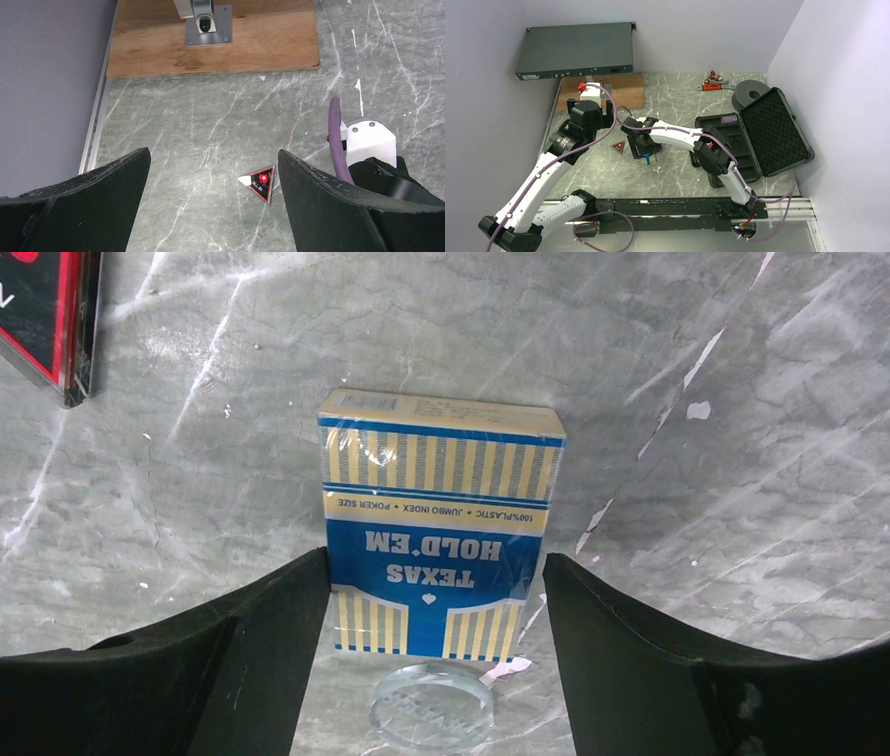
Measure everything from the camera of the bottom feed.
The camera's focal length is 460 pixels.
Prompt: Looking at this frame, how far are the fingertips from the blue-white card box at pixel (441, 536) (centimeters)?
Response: 2.1 cm.

